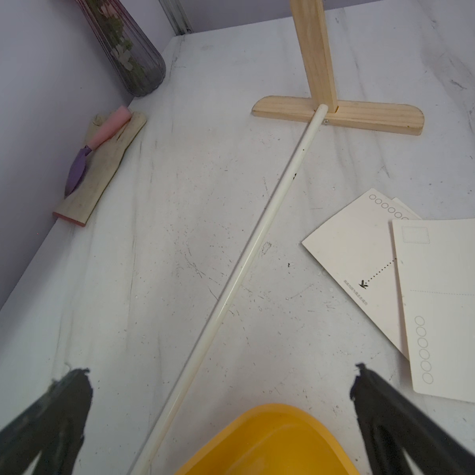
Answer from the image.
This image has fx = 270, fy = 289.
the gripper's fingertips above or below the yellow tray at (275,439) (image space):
above
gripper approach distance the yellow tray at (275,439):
0.069 metres
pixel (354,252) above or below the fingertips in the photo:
above
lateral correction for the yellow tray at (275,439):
right
